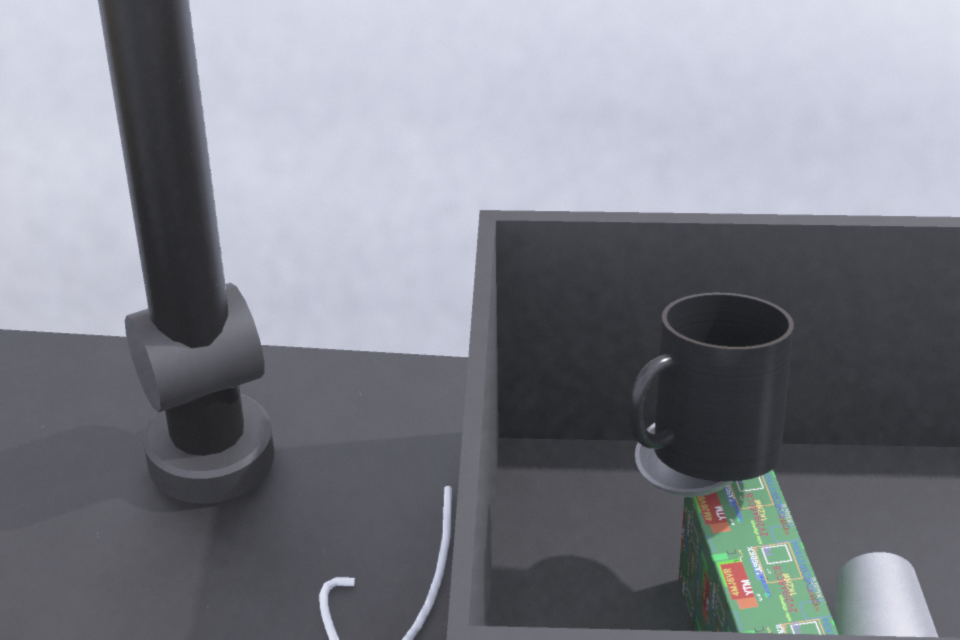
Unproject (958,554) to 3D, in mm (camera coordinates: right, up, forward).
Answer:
(352, -173, 1427)

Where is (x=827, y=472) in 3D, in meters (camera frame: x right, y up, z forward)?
(0.268, -0.118, 1.493)

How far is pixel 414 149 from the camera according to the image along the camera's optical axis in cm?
181.2

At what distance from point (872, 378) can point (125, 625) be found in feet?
1.918

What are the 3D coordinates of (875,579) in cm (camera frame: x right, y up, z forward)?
(26.9, -17.7, 131.8)

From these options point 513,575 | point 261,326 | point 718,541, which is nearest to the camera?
point 718,541

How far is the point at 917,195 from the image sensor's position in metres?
1.783

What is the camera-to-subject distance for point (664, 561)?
4.680 ft

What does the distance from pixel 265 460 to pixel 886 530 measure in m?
0.473

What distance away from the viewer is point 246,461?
1.471 metres

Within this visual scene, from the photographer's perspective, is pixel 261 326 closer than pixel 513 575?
No

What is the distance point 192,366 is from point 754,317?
0.406 meters

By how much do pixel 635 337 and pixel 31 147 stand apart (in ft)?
2.313

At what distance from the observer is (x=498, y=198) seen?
6.032 ft

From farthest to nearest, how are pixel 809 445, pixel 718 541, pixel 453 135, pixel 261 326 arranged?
1. pixel 261 326
2. pixel 453 135
3. pixel 809 445
4. pixel 718 541

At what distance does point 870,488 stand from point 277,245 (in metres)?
0.686

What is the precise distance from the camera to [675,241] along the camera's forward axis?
1392mm

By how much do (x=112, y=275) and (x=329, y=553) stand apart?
0.615 m

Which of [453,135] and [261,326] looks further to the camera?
[261,326]

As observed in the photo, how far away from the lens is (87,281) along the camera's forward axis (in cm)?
196.5

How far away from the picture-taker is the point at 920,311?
1.424 metres

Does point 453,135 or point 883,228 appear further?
point 453,135

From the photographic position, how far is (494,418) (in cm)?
143.6
